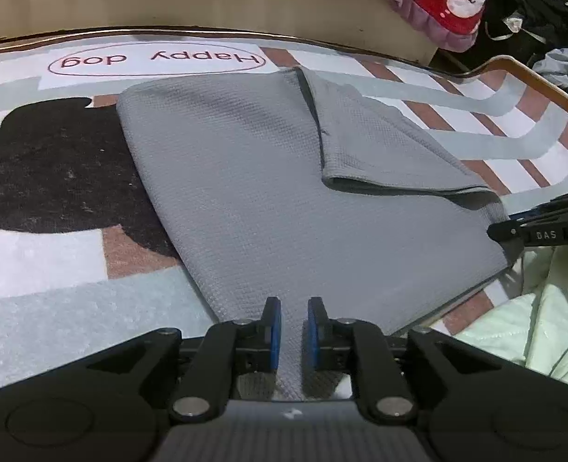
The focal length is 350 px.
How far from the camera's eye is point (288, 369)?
0.162 metres

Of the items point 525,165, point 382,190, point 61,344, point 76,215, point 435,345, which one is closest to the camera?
point 435,345

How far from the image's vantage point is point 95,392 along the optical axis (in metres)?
0.061

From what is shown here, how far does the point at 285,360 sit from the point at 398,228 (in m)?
0.141

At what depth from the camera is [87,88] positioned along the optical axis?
0.973 ft

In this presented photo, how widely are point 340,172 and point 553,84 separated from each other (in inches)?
25.90

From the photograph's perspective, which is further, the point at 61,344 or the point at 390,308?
the point at 390,308

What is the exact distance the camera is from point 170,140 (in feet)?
0.770

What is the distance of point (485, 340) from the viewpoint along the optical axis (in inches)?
8.77

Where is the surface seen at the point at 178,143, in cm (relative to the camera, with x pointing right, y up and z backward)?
(-7.4, 6.1, -23.5)

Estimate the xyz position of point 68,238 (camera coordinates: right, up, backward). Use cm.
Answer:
(-13.5, -0.5, -19.2)

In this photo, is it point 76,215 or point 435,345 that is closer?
point 435,345

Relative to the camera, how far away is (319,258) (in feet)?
0.706

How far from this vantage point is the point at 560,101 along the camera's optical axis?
53.4cm

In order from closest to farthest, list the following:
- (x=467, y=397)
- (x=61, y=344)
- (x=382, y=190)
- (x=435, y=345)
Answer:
(x=467, y=397)
(x=435, y=345)
(x=61, y=344)
(x=382, y=190)

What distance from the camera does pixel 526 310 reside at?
244 millimetres

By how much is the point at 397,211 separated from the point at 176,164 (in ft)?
0.553

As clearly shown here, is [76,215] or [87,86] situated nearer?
[76,215]

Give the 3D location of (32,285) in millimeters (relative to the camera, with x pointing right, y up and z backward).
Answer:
(-146, -31, -165)

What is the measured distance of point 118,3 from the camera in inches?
14.02

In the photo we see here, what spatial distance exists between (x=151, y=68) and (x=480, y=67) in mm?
744

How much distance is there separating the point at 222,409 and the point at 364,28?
644mm

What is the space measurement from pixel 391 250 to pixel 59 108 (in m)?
0.313
